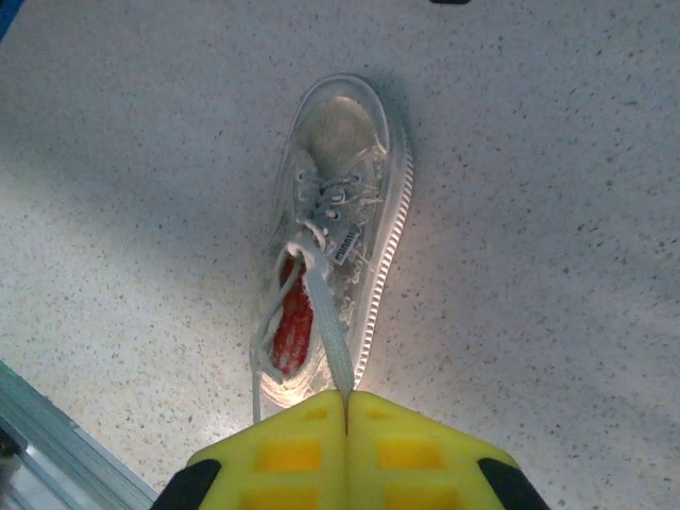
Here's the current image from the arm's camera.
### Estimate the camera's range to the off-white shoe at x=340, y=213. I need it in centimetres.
Depth: 28.3cm.

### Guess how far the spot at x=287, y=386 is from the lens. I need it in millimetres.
The spot at x=287, y=386 sits about 237mm away.

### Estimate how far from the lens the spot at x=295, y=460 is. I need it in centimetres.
Depth: 7.2cm.

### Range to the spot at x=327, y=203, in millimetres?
That's 280mm.

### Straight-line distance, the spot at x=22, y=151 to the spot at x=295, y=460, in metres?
About 0.564m.

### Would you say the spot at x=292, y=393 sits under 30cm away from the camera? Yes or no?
yes

